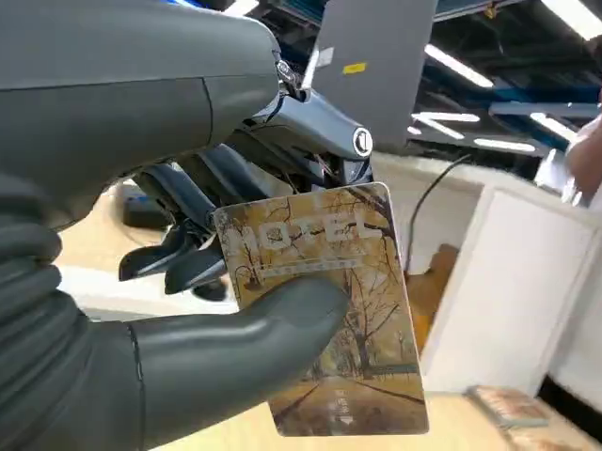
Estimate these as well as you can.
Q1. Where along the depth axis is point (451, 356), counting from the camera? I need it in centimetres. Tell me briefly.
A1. Depth: 41.7 cm.

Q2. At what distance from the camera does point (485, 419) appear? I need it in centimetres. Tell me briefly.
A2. 38.9 cm from the camera.

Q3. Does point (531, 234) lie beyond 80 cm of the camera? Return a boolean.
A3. False

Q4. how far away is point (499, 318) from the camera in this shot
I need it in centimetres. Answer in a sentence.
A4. It's about 42.6 cm away.

